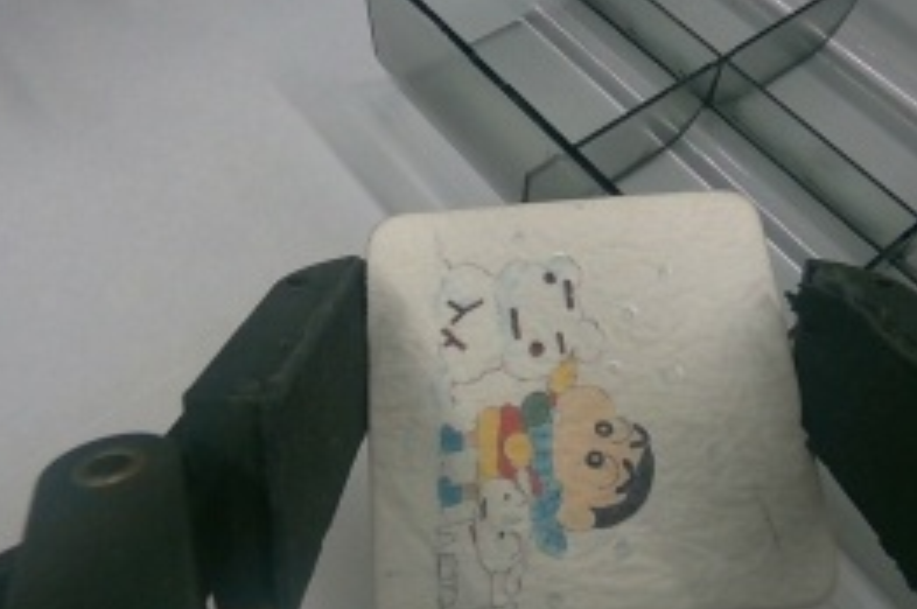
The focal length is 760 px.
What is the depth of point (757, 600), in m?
0.08
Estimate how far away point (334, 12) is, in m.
0.22
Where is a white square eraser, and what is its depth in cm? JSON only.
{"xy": [596, 495], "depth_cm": 8.5}
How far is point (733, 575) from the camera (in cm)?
8.1
